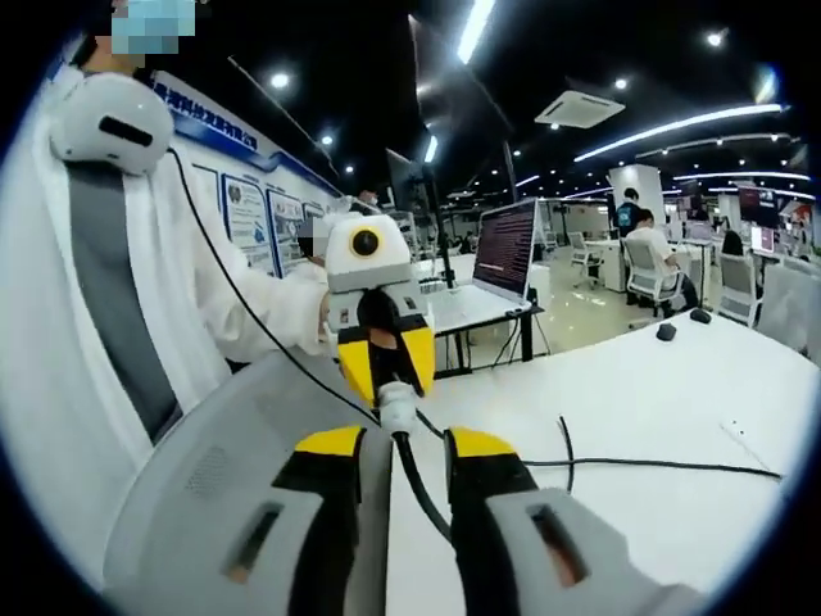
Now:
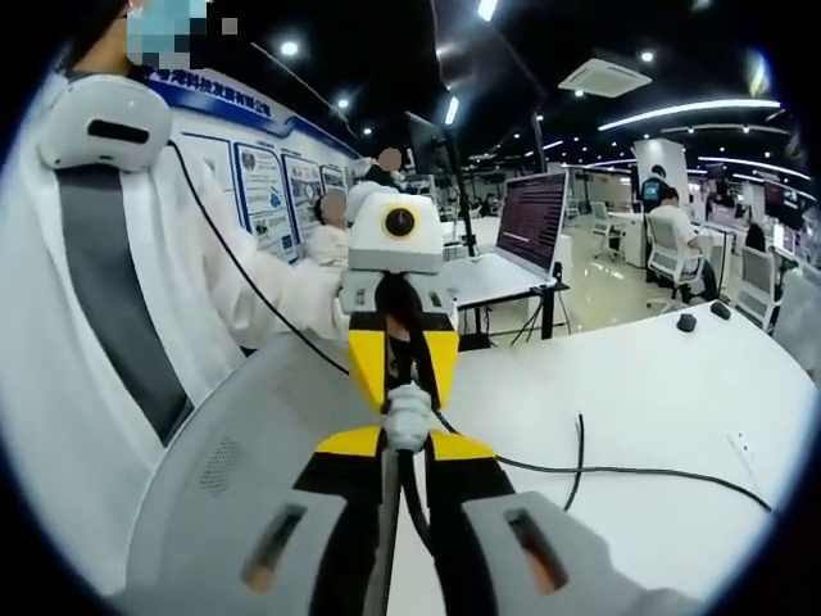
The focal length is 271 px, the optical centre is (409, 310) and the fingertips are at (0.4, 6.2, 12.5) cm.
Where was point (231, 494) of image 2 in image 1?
[216, 497]
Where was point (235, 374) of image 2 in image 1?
[222, 387]
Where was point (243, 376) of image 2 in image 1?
[230, 389]
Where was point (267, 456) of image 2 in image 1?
[252, 465]
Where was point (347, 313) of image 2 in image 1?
[334, 332]
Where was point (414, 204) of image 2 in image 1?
[386, 222]
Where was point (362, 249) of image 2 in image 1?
[341, 273]
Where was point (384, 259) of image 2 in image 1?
[362, 278]
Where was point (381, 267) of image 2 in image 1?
[360, 286]
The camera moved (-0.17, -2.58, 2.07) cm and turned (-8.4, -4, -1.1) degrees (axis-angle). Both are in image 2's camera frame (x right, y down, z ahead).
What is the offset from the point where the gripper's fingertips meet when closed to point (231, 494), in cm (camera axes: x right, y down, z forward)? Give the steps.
In image 1: (216, 497)
Lens distortion: large, but it has little effect on this depth
With the camera's turn undone = (216, 497) rotated by (8.4, 4, 1.1) degrees = (254, 434)
Shift in y = 434 - 494 = -60 px
Pixels from centre = 434 - 310 = 124 px
Depth = (focal length × move down - pixels from centre × move ahead) / shift = (271 × (-2.58) - 124 × 2.07) / (-60) = (-699.18 - 256.68) / (-60) = -955.86 / (-60) = 15.9 cm
Right of the camera ≈ -15.9 cm
Down from the camera ≈ 16.5 cm
Offset = (right, down, depth) - fingertips = (-15.9, 16.5, 15.9) - (0.4, 6.2, 12.5) = (-16.3, 10.3, 3.4) cm
Is that point where the fingertips would close? no
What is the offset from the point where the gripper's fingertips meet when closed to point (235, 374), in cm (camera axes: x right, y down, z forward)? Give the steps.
In image 1: (222, 387)
Lens distortion: too large to triangulate
Depth by eye ≈ 23.6 cm
Right of the camera ≈ -18.2 cm
Down from the camera ≈ 6.7 cm
Offset = (right, down, depth) - fingertips = (-18.2, 6.7, 23.6) - (0.4, 6.2, 12.5) = (-18.6, 0.5, 11.1) cm
Is that point where the fingertips would close? no
